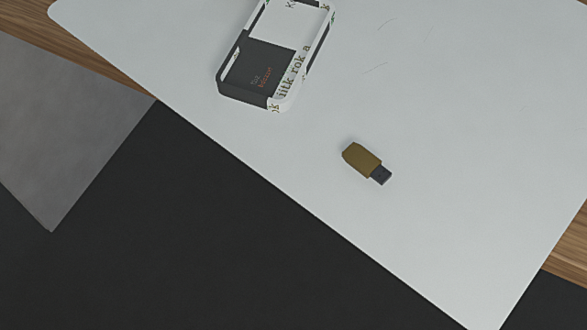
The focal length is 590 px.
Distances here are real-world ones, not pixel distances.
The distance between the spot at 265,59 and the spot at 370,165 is 5 inches.
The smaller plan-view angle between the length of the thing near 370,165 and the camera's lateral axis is 44 degrees.
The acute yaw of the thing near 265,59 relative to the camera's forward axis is 25 degrees.
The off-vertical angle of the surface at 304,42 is 90 degrees.
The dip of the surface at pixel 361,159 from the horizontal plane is 0 degrees.
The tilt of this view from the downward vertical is 30 degrees.
